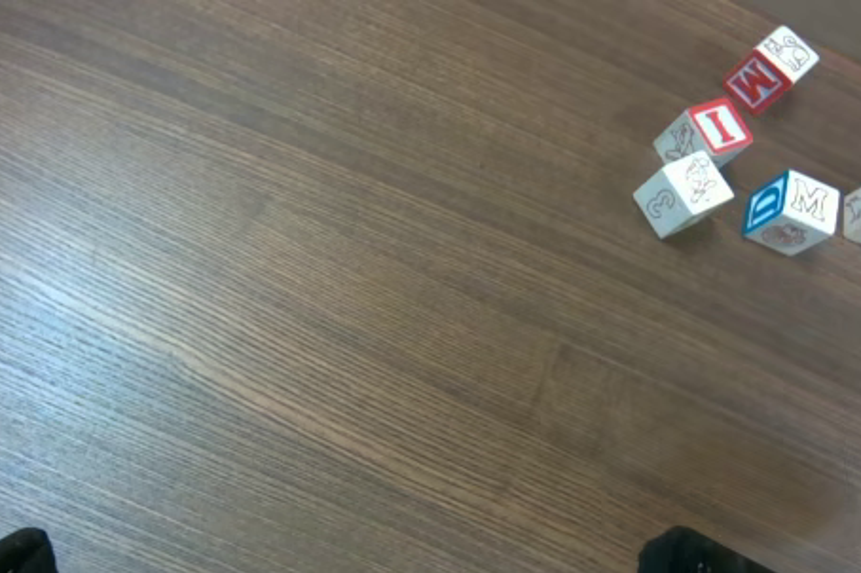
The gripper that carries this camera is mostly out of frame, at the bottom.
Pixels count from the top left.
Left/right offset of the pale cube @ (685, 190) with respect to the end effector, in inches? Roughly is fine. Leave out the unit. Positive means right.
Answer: 7
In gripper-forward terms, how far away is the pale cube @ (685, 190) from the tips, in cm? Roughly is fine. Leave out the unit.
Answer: 25
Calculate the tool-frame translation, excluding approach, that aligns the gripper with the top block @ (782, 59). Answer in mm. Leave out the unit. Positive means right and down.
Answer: 245, -64
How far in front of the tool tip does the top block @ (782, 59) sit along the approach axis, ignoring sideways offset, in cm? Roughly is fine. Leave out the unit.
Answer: 32
